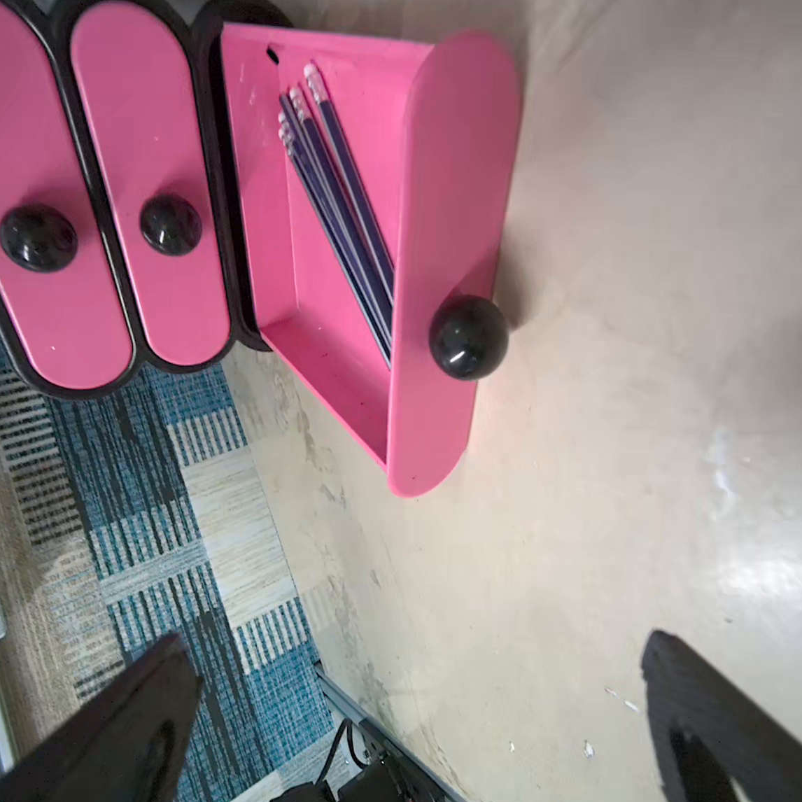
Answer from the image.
Is the gripper to the left of the pink plastic drawer near (455, 163) in the image?
yes
how much further does the gripper need to advance to be level with the pink plastic drawer near (455, 163)
Measure in centimetres. Use a full sentence.
The forward distance from the fingertips along the approach axis to the pink plastic drawer near (455, 163) is 11.2 centimeters.
Tell me whether the pink plastic drawer near (455, 163) is above or below the gripper axis in the wrist view, and how far. Measure in centimetres. Use a full sentence.
The vertical component of the pink plastic drawer near (455, 163)'s offset from the gripper axis, in the wrist image, is 8.3 centimeters up.
